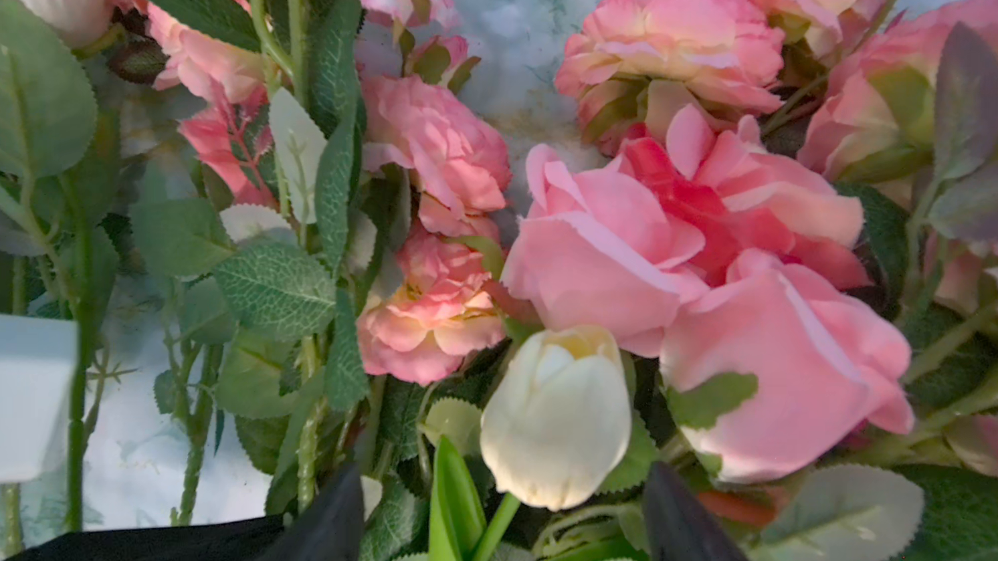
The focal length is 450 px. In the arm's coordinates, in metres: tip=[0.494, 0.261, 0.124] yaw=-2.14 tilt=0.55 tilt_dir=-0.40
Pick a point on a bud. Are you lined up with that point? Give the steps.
Bud: at (557, 412)
Spot straight below the gripper: (500, 455)
Offset right in the picture ≈ 0.014 m
Offset up in the picture ≈ 0.013 m
Picture right, in the arm's axes = (cos(yaw), sin(yaw)) = (cos(-2.14), sin(-2.14)) = (-0.539, -0.842)
Picture up, in the arm's axes = (-sin(yaw), cos(yaw)) = (0.842, -0.539)
Move = offset right × picture right + offset up × picture up = 0.014 × (-0.539, -0.842) + 0.013 × (0.842, -0.539) = (0.003, -0.019) m
Goal = tip + move = (0.494, 0.261) + (0.003, -0.019) = (0.497, 0.242) m
Distance to move = √(0.003² + (-0.019)²) = 0.019 m
Lined up (within 0.02 m)? 0.019 < 0.02, so yes
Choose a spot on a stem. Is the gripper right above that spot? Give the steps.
Stem: at (504, 515)
Spot straight below the gripper: (500, 455)
Offset right in the picture ≈ 0.000 m
Offset up in the picture ≈ -0.024 m
Picture right, in the arm's axes = (cos(yaw), sin(yaw)) = (cos(-2.14), sin(-2.14)) = (-0.539, -0.842)
Picture up, in the arm's axes = (-sin(yaw), cos(yaw)) = (0.842, -0.539)
Move = offset right × picture right + offset up × picture up = 0.000 × (-0.539, -0.842) + (-0.024) × (0.842, -0.539) = (-0.020, 0.013) m
Goal = tip + move = (0.494, 0.261) + (-0.020, 0.013) = (0.474, 0.274) m
Distance to move = √((-0.020)² + 0.013²) = 0.024 m
Lined up (within 0.02 m)? 0.024 ≥ 0.02, so no
